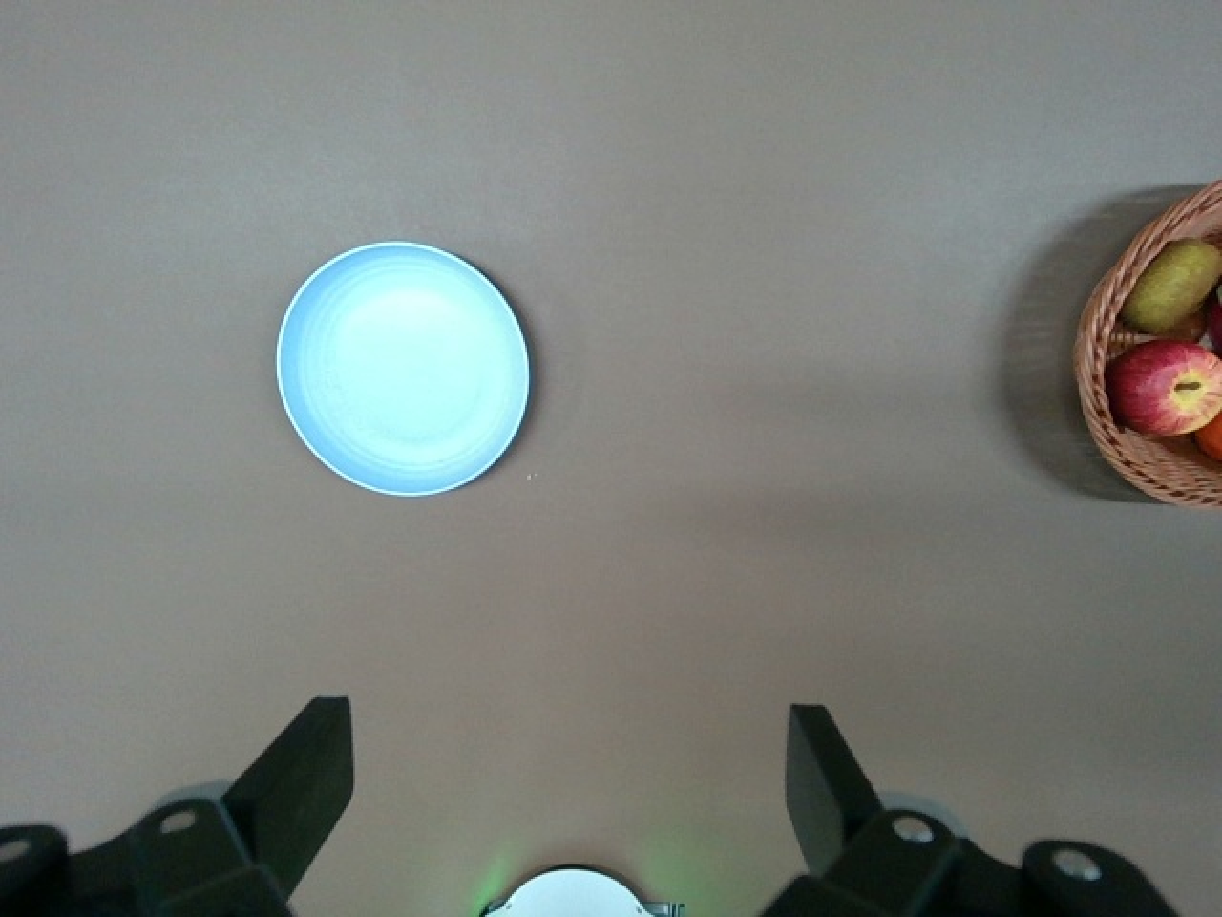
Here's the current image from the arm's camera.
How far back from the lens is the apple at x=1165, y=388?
Roughly 52.8 cm
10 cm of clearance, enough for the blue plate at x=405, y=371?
No
